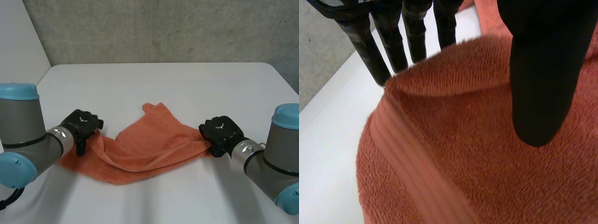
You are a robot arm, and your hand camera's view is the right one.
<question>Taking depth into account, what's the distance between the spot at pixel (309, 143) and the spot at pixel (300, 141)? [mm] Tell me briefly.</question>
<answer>Roughly 61 mm in a straight line.</answer>
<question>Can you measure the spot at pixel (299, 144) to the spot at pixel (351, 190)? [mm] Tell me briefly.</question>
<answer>Best guess: 273 mm.</answer>
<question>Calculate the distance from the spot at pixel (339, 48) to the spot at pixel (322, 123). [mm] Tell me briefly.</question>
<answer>roughly 267 mm</answer>
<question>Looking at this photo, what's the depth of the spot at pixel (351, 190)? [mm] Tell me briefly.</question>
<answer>246 mm, roughly.</answer>
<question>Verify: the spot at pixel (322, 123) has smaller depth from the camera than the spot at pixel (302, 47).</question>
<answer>Yes</answer>
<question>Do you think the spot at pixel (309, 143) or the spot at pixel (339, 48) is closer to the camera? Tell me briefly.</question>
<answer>the spot at pixel (309, 143)</answer>
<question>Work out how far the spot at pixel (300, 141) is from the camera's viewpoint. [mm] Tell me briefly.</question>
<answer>Somewhere near 423 mm.</answer>
